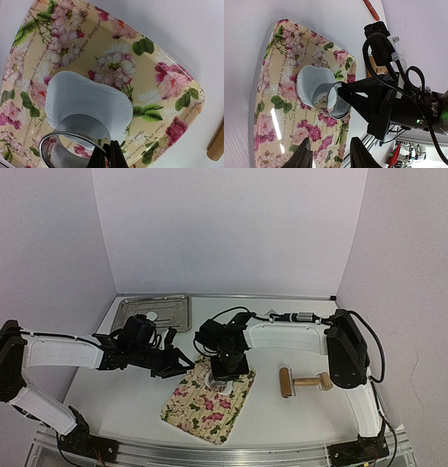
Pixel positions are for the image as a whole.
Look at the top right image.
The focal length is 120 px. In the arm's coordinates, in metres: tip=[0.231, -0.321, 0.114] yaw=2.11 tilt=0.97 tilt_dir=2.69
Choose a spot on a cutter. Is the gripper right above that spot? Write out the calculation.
Cutter: at (334, 101)
Spot straight below the gripper: (278, 117)
Offset right in the picture ≈ 0.083 m
Offset up in the picture ≈ 0.020 m
Picture right, in the arm's axes = (cos(yaw), sin(yaw)) = (cos(2.11), sin(2.11)) = (-0.513, 0.858)
Picture up, in the arm's axes = (-sin(yaw), cos(yaw)) = (-0.858, -0.513)
Move = offset right × picture right + offset up × picture up = 0.083 × (-0.513, 0.858) + 0.020 × (-0.858, -0.513) = (-0.060, 0.061) m
Target = tip + move = (0.231, -0.321) + (-0.060, 0.061) = (0.171, -0.260) m
Distance to move = √((-0.060)² + 0.061²) = 0.086 m
Lined up (within 0.02 m)? 0.086 ≥ 0.02, so no
